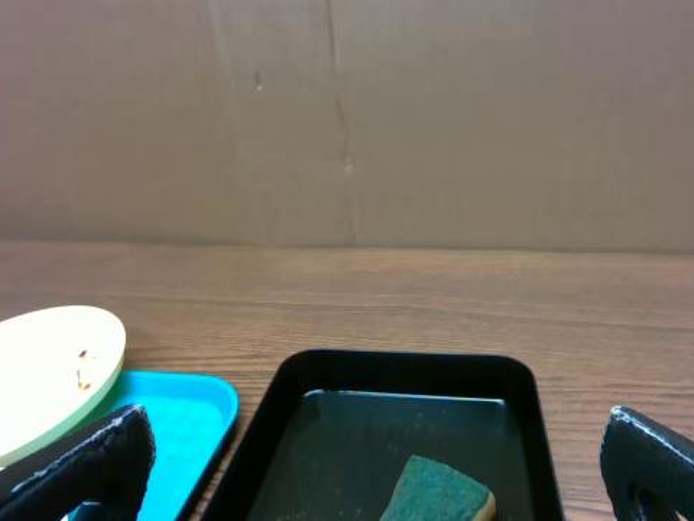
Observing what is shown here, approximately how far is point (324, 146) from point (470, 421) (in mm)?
387

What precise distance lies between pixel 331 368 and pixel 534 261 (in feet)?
1.050

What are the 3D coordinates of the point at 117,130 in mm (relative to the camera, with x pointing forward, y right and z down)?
(677, -322, -183)

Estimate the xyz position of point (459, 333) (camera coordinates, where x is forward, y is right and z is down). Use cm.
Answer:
(44.6, 10.8, 7.0)

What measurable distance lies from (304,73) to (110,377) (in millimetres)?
388

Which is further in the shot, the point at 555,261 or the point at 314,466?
the point at 555,261

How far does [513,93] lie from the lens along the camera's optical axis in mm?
508

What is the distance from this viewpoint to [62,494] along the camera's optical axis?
2.83 inches

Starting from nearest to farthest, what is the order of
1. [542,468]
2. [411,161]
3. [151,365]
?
[542,468], [151,365], [411,161]

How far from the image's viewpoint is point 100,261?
27.72 inches

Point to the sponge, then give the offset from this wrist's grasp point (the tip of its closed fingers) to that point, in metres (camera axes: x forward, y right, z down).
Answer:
(437, 495), offset (0.160, 0.044, 0.095)

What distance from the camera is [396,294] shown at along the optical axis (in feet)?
1.726

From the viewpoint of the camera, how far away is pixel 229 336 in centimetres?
48.4

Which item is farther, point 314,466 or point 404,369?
point 404,369

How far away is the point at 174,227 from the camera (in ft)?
2.396

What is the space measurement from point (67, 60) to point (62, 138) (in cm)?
11.9

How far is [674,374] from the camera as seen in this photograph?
36.2 centimetres

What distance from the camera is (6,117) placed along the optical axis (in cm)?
73.1
